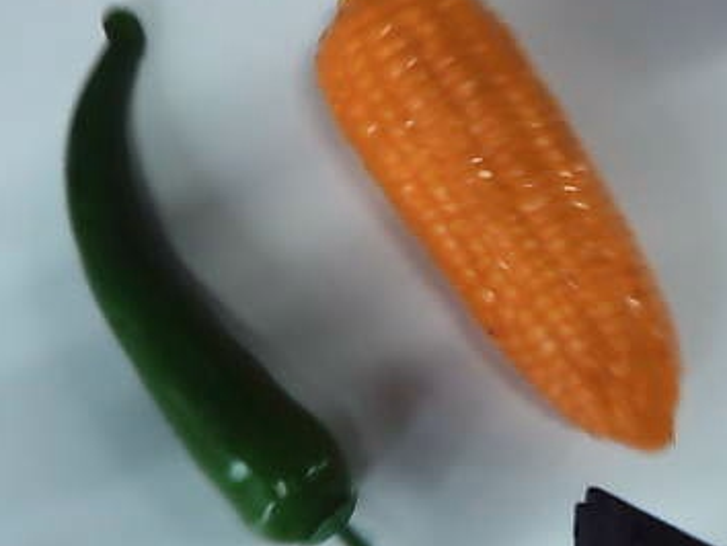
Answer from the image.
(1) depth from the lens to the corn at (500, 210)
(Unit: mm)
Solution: ~222 mm
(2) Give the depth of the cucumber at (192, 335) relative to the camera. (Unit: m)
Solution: ~0.232 m
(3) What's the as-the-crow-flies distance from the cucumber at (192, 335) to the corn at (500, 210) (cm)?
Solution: ~8.1 cm
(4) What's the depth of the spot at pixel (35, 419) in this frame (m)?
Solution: ~0.276 m
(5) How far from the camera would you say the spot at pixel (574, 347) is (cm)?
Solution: ~21.9 cm
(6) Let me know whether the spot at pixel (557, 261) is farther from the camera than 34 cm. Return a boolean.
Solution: false
